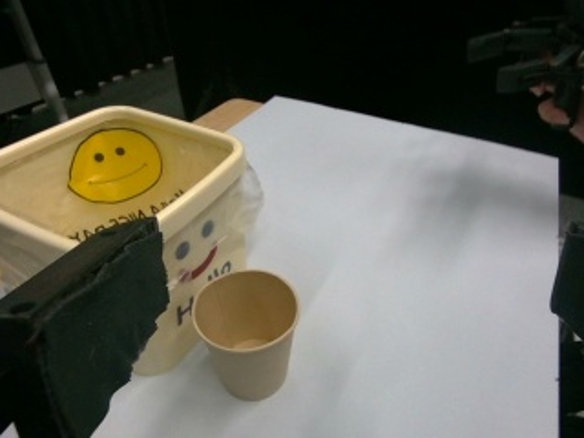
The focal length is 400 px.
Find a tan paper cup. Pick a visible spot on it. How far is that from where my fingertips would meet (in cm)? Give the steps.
Where the fingertips would meet: pixel (355, 245), depth ≈ 11.4 cm
Tan paper cup: pixel (247, 305), depth ≈ 32.0 cm
Forward = object depth − fingertip depth = 32.0 − 11.4 = 20.6 cm
Right of the fingertips ≈ -6.9 cm
Down from the fingertips ≈ 6.2 cm
Distance = √(forward² + right² + down²) = √(20.6² + (-6.9)² + 6.2²) = 22.6 cm
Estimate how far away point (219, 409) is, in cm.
30.0
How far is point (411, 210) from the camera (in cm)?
50.0
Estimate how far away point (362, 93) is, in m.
1.138
